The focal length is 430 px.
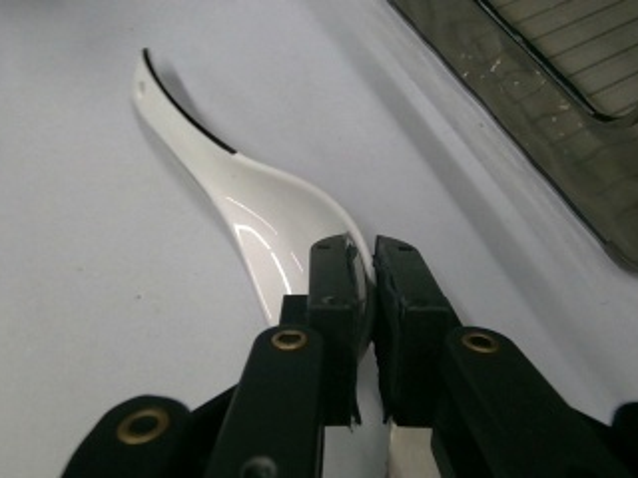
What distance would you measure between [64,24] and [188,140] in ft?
0.317

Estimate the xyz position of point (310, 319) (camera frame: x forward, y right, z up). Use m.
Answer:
(0.076, -0.002, -0.014)

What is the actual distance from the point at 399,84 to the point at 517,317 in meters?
0.090

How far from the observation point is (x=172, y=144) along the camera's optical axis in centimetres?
14.2

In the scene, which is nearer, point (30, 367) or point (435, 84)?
point (30, 367)

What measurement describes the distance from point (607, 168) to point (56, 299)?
0.160m

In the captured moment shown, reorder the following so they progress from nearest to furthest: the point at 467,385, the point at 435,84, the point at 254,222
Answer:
the point at 467,385, the point at 254,222, the point at 435,84

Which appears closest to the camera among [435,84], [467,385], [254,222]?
[467,385]

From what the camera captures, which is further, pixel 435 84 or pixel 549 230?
pixel 435 84

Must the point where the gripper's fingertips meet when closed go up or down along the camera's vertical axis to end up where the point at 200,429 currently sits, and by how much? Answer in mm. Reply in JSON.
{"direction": "down", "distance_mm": 20}

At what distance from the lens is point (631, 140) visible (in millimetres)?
104

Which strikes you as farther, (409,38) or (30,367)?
(409,38)

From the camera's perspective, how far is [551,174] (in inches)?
5.21

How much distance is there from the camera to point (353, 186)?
140 millimetres

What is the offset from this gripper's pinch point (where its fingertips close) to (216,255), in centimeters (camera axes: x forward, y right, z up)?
(1.3, -3.8, 0.2)

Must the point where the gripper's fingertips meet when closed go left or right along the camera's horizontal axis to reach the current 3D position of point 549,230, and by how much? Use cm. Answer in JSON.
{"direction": "right", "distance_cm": 6.1}

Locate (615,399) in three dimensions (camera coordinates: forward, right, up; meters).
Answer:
(0.111, 0.076, -0.041)

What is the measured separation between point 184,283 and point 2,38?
0.464 feet

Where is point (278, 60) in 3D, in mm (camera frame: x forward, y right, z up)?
(165, -16, 68)

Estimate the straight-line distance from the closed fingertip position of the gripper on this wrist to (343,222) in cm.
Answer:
1.1

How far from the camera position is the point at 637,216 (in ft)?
0.367

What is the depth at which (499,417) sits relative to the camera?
0.054 metres

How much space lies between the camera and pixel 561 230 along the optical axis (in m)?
0.131

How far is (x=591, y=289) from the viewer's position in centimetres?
12.3

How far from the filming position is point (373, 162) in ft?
0.471

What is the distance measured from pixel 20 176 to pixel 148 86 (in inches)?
2.12
